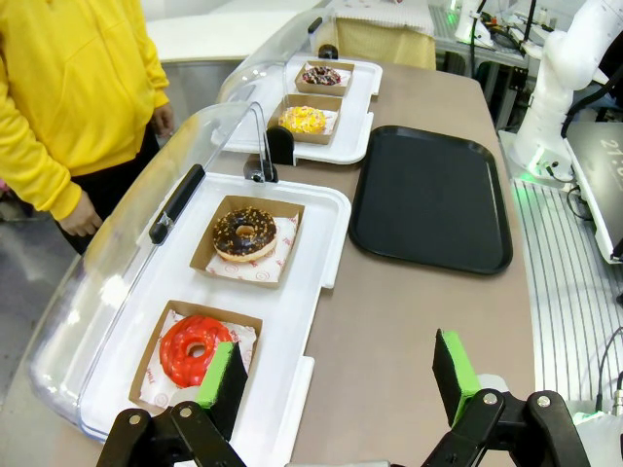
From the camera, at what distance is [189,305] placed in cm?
42.5

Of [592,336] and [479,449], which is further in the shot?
[592,336]

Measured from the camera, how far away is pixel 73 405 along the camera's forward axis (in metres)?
0.197

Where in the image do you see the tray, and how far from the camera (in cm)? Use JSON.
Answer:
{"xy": [433, 195], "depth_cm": 59.3}

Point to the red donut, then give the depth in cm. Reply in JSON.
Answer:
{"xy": [198, 350], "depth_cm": 39.9}

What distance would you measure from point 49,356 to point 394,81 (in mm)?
957

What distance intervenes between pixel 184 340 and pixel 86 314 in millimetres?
152

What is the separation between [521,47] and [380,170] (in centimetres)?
192.5

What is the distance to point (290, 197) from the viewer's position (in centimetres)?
56.2

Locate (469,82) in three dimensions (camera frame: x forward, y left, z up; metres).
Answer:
(0.910, -0.456, 0.512)

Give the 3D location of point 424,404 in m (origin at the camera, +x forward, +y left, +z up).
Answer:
(0.380, -0.127, -0.182)

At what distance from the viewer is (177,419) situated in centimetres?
8.9

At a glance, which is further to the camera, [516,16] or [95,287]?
[516,16]

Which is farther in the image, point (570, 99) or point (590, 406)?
point (570, 99)

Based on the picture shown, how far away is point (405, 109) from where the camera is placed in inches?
30.42

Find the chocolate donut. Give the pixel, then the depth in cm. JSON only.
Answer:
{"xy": [245, 232], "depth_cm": 49.4}

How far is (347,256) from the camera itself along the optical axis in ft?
1.685

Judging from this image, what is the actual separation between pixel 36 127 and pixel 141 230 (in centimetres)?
44.3

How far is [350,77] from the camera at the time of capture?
0.823m

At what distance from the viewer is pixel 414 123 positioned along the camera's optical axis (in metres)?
0.735
